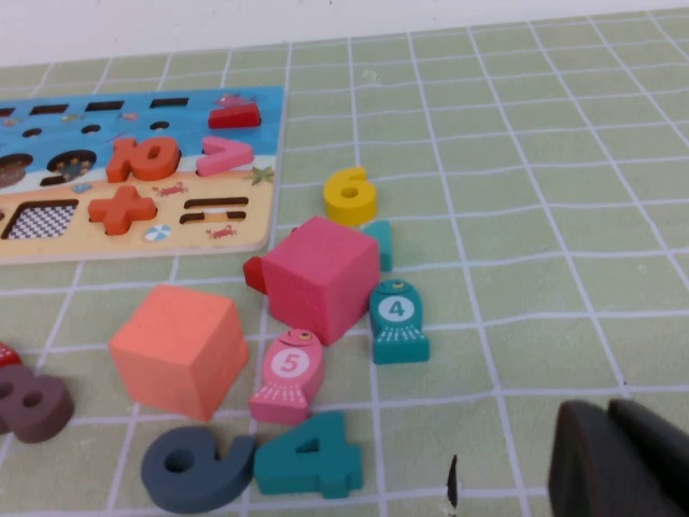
If you measured straight from the orange cube at pixel x=180, y=350 to the point at x=140, y=334 with a ruler, what would you get, in mm? Roughly is fine. Reply in plain English.
The segment joining the orange cube at pixel x=180, y=350 and the point at x=140, y=334 has a length of 19 mm.
Need depth of the orange cube at pixel x=180, y=350 from the camera. Give it in mm. Roughly is fine. Reply in plain English.
Looking through the camera, the orange cube at pixel x=180, y=350 is about 243 mm away.
Depth of the magenta cube at pixel x=321, y=276 from the viewer, in mm? Roughly is fine. Reply in plain English.
From where the picture was taken, the magenta cube at pixel x=321, y=276 is about 266 mm away.
So how far away from us is the point at x=23, y=46 in this picture, in mm? Roughly is fine. Reply in plain English.
The camera's distance to the point at x=23, y=46 comes out to 563 mm.
Could you estimate how far the point at x=291, y=255 is from the camera, in mm? Roughly is fine. Reply in plain English.
The photo places the point at x=291, y=255 at a depth of 277 mm.
Which of these is closer to the viewer: the point at x=518, y=168 or the point at x=264, y=382? Reply in plain English.
Between the point at x=518, y=168 and the point at x=264, y=382, the one that comes first in depth is the point at x=264, y=382.
How much distance separates the camera from the point at x=140, y=334, in mm? Roughly is fine. Reply in plain English.
The estimated depth of the point at x=140, y=334 from the camera is 250 mm.
how far the point at x=264, y=382 from the magenta cube at pixel x=321, y=276
Give it in mm. Roughly is fine. Reply in plain English.
distance from the point at x=264, y=382 to the magenta cube at pixel x=321, y=276 is roughly 52 mm
